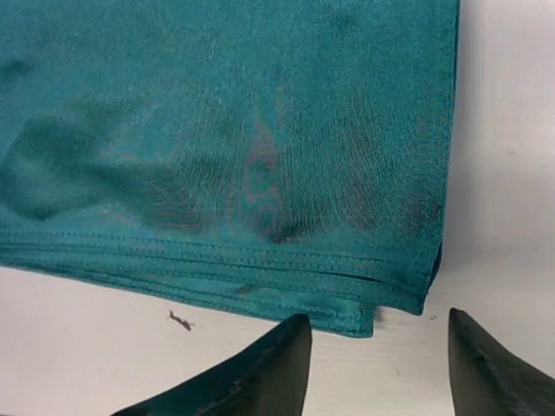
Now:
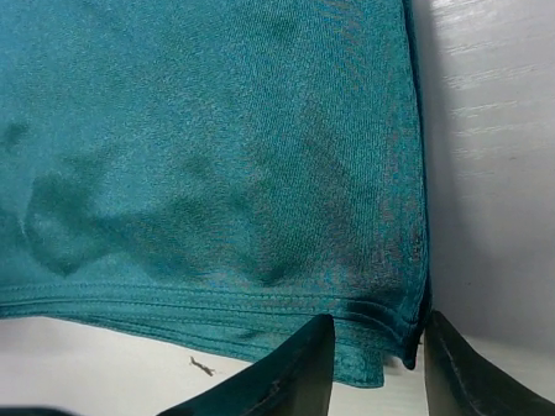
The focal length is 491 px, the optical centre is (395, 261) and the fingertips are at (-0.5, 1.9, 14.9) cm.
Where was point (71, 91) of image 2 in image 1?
[98, 40]
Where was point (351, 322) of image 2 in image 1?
[354, 279]
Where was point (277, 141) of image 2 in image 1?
[315, 115]
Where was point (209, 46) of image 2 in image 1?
[266, 23]
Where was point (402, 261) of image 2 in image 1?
[418, 226]
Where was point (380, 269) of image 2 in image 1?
[393, 233]
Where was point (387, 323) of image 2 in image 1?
[395, 278]
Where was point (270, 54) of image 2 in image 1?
[326, 40]
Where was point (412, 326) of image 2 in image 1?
[426, 278]
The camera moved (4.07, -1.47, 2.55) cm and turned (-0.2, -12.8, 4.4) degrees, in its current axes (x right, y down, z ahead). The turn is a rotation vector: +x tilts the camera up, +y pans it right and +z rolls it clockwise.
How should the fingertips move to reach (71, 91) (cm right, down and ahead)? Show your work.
In image 1: (98, 40)
Lens distortion: small
Corrected for the turn = (98, 40) rotated by (0.2, 12.8, -4.4) degrees = (218, 78)
Disparity in x = 218 − 71 = 147 px
Pixels from centre = 218 − 395 = -177 px
Depth = (focal length × move right − pixels from centre × move ahead) / disparity = (491 × 4.07 − (-177) × 2.55) / 147 = (1998.37 − (-451.35)) / 147 = 2449.72 / 147 = 16.7 cm
Right of the camera ≈ -11.2 cm
Down from the camera ≈ -5.9 cm
From the fingertips = (right, down, depth) − fingertips = (-11.2, -5.9, 16.7) − (-0.5, 1.9, 14.9) = (-10.7, -7.8, 1.8) cm
Between the fingers? no
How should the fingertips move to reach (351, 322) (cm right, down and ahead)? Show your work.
In image 1: (354, 279)
Lens distortion: small
Corrected for the turn = (354, 279) rotated by (0.2, 12.8, -4.4) degrees = (466, 276)
Disparity in x = 466 − 351 = 115 px
Pixels from centre = 466 − 395 = 71 px
Depth = (focal length × move right − pixels from centre × move ahead) / disparity = (491 × 4.07 − 71 × 2.55) / 115 = (1998.37 − 181.05) / 115 = 1817.32 / 115 = 15.8 cm
Right of the camera = (x − centre x) × depth / focal length = (351 − 395) × 15.8 / 491 = -1.4 cm
Down from the camera = (y − centre y) × depth / focal length = (322 − 261) × 15.8 / 491 = 2.0 cm
From the fingertips = (right, down, depth) − fingertips = (-1.4, 2.0, 15.8) − (-0.5, 1.9, 14.9) = (-0.9, 0.1, 0.9) cm
Between the fingers? maybe
